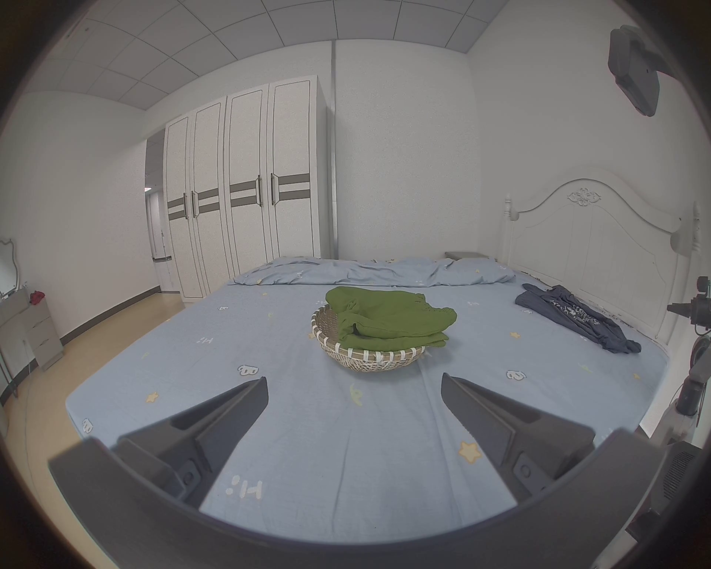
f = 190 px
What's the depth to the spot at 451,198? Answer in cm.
174.5 cm.
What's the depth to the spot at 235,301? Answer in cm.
75.1 cm.
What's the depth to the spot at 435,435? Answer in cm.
23.6 cm.
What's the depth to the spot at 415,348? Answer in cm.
34.2 cm.
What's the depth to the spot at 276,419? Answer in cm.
26.7 cm.
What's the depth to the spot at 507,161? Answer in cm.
119.5 cm.
